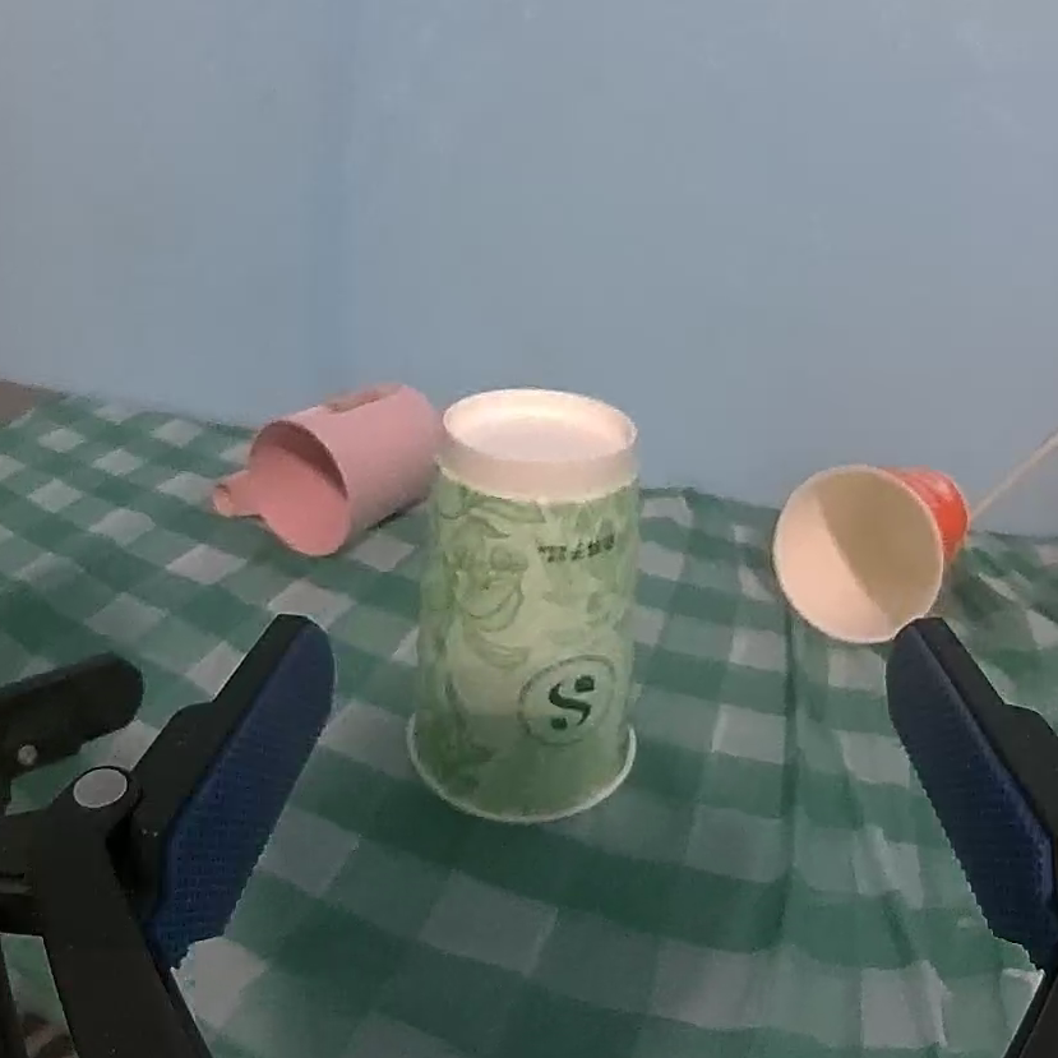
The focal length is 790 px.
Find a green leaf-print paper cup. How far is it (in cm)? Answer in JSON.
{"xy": [520, 729], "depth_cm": 23.5}
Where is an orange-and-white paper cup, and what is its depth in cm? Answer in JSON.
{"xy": [868, 545], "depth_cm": 40.2}
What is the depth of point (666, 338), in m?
0.47
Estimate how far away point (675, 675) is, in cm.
33.3
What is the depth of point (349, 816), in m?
0.24
